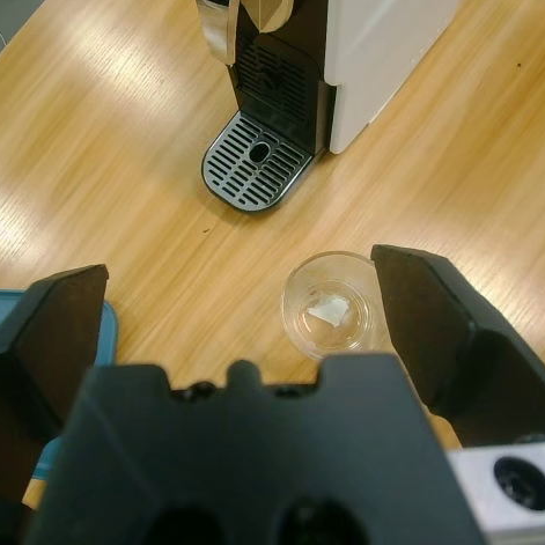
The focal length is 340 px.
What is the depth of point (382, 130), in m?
0.31
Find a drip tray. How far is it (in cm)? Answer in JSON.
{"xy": [252, 166], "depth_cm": 30.2}
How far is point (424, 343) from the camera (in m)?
0.09
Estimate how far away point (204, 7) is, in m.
0.17
